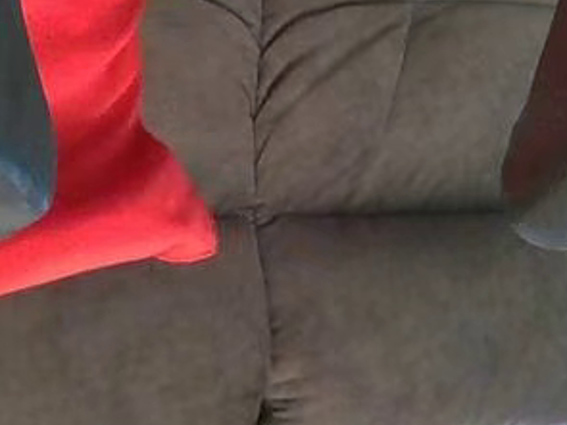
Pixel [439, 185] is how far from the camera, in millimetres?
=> 730
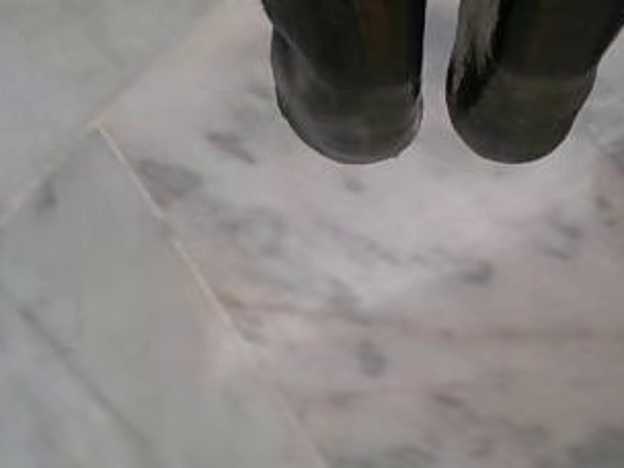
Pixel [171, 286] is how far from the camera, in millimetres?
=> 703
